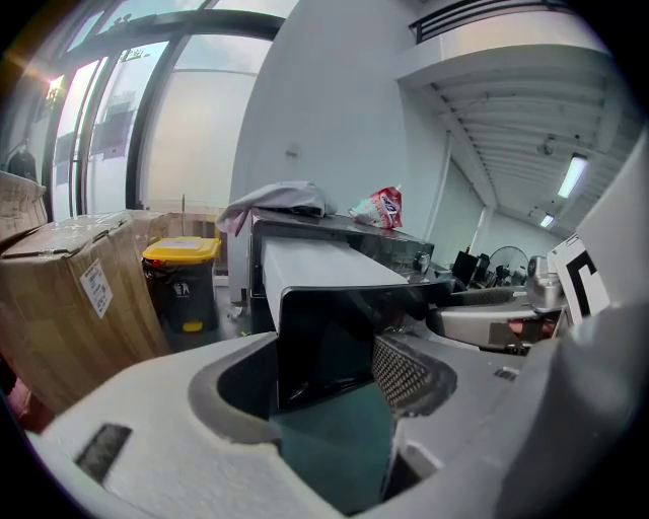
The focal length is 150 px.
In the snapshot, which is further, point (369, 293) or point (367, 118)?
point (367, 118)

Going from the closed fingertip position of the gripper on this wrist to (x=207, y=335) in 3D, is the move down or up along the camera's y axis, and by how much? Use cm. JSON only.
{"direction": "down", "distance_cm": 44.1}

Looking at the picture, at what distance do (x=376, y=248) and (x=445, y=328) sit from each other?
0.725ft

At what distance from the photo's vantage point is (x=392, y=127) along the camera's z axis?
1.114 m

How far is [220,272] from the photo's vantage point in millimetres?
1290

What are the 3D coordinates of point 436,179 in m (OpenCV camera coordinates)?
(1.540, -1.055, 1.657)

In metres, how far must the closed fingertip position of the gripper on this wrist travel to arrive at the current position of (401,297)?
0.060

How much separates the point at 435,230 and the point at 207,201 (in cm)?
301.7

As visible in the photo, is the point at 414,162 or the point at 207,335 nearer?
the point at 207,335

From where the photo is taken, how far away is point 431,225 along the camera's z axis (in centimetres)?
188.1

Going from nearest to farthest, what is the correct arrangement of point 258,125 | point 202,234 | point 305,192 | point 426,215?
point 305,192, point 258,125, point 202,234, point 426,215

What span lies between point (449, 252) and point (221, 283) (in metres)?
4.018

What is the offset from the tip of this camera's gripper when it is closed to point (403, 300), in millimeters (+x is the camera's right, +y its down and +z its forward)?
(59, -17, 7)

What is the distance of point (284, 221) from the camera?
239 millimetres

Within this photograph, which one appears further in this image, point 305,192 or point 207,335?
point 207,335

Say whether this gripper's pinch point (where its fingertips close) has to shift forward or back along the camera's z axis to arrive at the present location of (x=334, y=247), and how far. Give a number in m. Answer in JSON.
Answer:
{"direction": "forward", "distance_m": 0.125}

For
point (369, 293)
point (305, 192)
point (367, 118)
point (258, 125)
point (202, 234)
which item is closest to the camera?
point (369, 293)

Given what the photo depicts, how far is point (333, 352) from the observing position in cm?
10.7

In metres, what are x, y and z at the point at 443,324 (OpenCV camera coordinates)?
(0.119, 0.067, 0.120)

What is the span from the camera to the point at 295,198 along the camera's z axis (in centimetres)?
37.9

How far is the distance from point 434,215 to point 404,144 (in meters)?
1.106

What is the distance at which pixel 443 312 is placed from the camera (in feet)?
0.402

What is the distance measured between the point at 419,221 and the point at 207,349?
7.258ft

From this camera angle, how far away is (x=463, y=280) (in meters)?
2.095

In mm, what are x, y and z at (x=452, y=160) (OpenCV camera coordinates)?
(2139, -1601, 1803)

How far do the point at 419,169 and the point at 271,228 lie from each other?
1.968m

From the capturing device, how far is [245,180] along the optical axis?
871 millimetres
